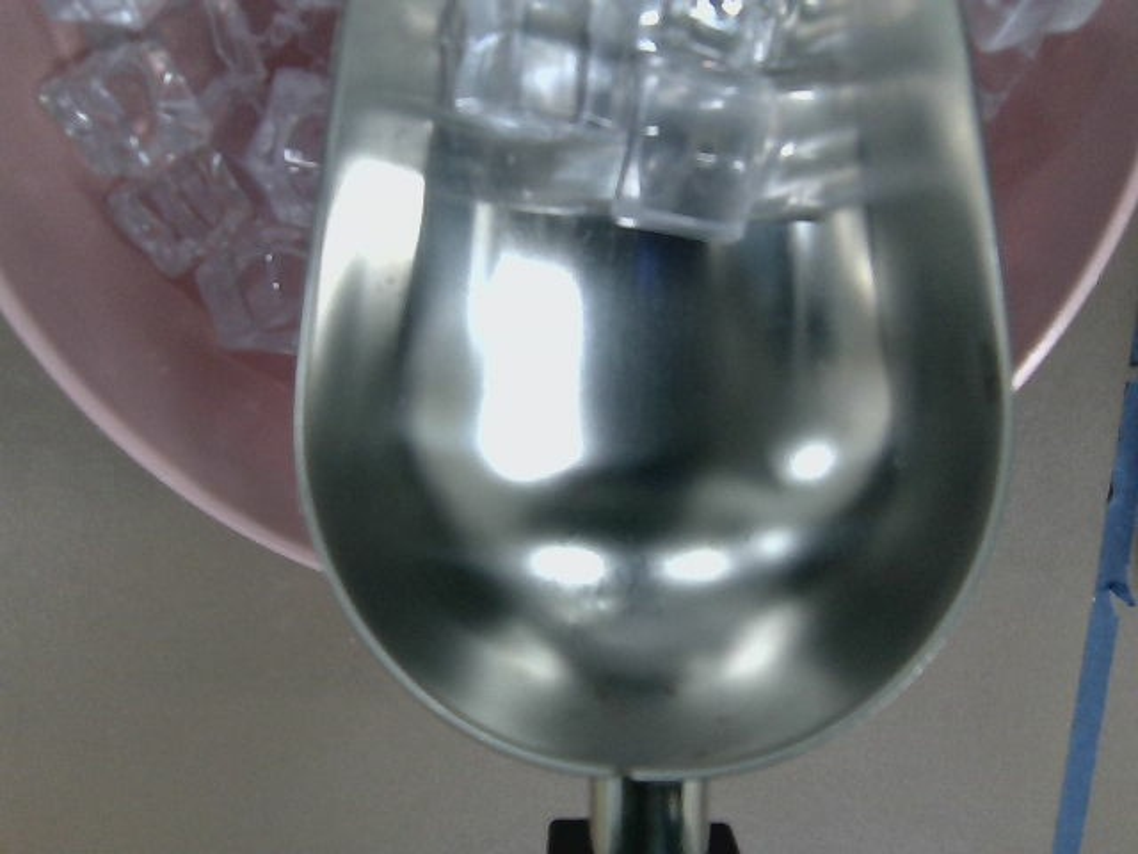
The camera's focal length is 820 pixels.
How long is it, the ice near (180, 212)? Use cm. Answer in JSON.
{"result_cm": 2.3}
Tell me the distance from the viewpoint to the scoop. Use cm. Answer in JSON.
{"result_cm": 13.5}
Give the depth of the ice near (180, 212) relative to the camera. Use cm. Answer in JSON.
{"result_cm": 15.7}
